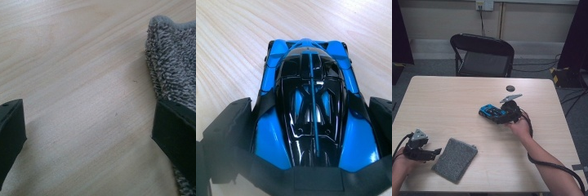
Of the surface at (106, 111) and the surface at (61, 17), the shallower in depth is the surface at (106, 111).
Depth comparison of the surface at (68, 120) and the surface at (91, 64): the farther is the surface at (91, 64).
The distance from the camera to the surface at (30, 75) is 125 mm.
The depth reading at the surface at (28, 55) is 131 mm.
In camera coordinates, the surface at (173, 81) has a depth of 113 mm.
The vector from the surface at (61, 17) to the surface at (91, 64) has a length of 56 mm.
